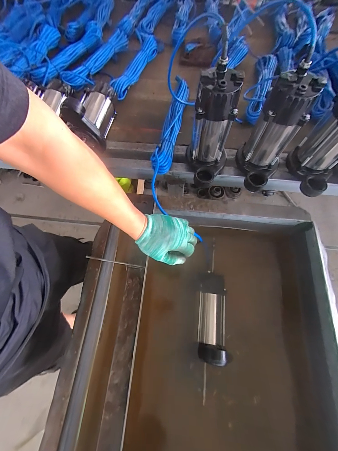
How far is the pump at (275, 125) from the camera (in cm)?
46.0
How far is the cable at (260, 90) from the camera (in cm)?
67.0
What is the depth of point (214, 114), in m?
0.416
